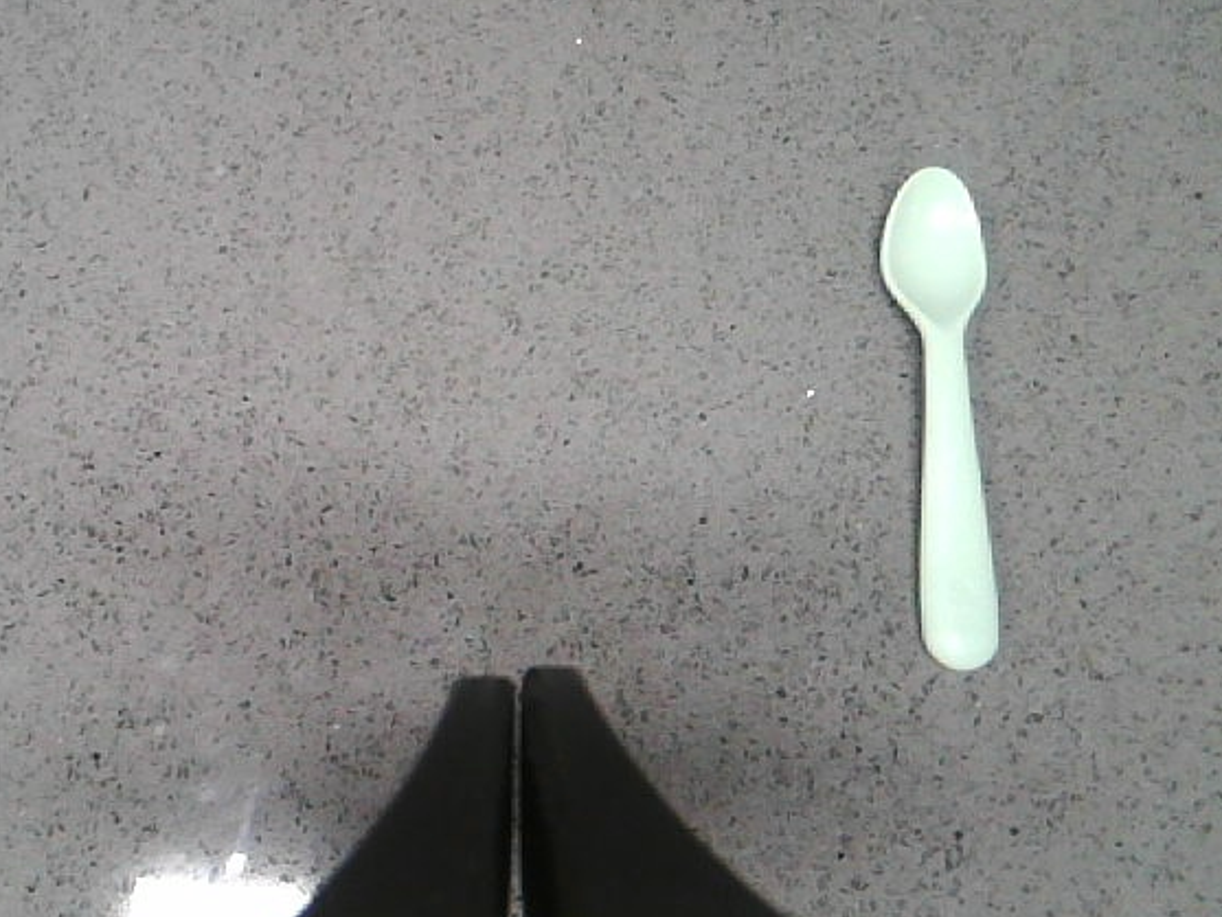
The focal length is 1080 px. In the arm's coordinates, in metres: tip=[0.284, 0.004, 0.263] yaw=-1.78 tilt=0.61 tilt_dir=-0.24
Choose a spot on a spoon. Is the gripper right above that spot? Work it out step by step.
Spoon: at (933, 238)
Where the gripper would land: (485, 731)
Error right in the image ≈ 0.140 m
Error up in the image ≈ 0.153 m
Image right, in the arm's axes = (cos(yaw), sin(yaw)) = (cos(-1.78), sin(-1.78)) = (-0.208, -0.978)
Image up, in the arm's axes = (-sin(yaw), cos(yaw)) = (0.978, -0.208)
Move = error right · image right + error up · image up = 0.140 · (-0.208, -0.978) + 0.153 · (0.978, -0.208) = (0.121, -0.169) m
Goal = tip + move = (0.284, 0.004) + (0.121, -0.169) = (0.405, -0.165) m
Length of the move = √(0.121² + (-0.169)²) = 0.208 m
Lined up (within 0.02 m)? 0.208 ≥ 0.02, so no
